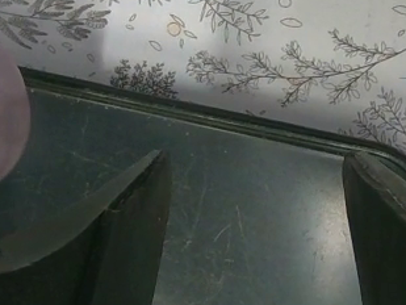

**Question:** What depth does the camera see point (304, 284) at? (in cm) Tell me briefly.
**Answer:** Along the camera's viewing axis, point (304, 284) is 29 cm out.

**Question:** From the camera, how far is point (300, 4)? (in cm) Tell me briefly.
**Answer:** Looking through the camera, point (300, 4) is about 26 cm away.

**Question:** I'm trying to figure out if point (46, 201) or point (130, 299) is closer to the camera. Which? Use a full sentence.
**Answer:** Of point (46, 201) and point (130, 299), the one in front from the camera's view is point (130, 299).

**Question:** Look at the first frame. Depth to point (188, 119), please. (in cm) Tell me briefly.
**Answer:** Point (188, 119) is at a depth of 28 cm.

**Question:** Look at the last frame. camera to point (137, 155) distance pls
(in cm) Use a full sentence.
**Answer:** The distance from the camera to point (137, 155) comes out to 30 cm.

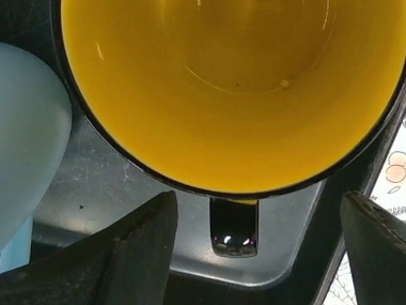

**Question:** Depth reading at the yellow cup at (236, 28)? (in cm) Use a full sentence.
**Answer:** Measured from the camera, the yellow cup at (236, 28) is 17 cm away.

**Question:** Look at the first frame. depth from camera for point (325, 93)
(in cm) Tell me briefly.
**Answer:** By my estimate, point (325, 93) is 26 cm from the camera.

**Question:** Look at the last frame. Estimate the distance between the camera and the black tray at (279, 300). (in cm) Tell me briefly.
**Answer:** The depth of the black tray at (279, 300) is 23 cm.

